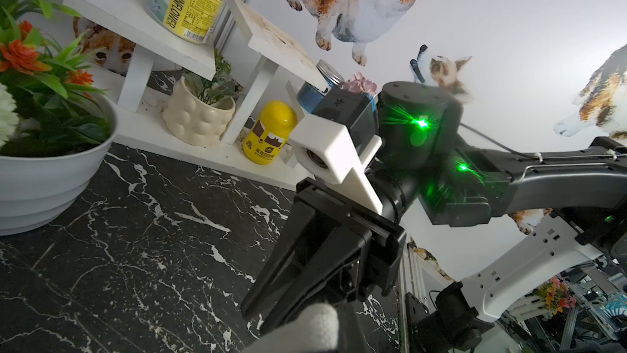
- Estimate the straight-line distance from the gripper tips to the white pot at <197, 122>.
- 0.419 m.
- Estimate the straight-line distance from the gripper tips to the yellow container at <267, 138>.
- 0.441 m.
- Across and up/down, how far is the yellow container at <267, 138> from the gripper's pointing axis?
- 0.140 m to the left / 0.077 m down.
